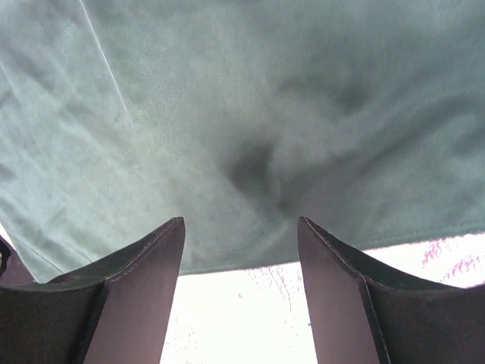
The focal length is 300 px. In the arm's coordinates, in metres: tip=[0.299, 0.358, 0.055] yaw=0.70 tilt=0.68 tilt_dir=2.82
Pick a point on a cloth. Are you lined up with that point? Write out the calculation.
Cloth: pixel (239, 117)
Spot straight below the gripper: (266, 198)
Offset right in the image ~ -0.017 m
Offset up in the image ~ 0.050 m
Image right, in the arm's axes = (cos(yaw), sin(yaw)) = (cos(0.70), sin(0.70)) = (0.765, 0.644)
Image up, in the arm's axes = (-sin(yaw), cos(yaw)) = (-0.644, 0.765)
Move = offset right * image right + offset up * image up = -0.017 * (0.765, 0.644) + 0.050 * (-0.644, 0.765) = (-0.045, 0.027) m
Target = tip + move = (0.299, 0.358) + (-0.045, 0.027) = (0.254, 0.385) m
Distance to move = sqrt((-0.045)**2 + 0.027**2) = 0.052 m
Lined up (within 0.02 m)? 0.052 >= 0.02, so no
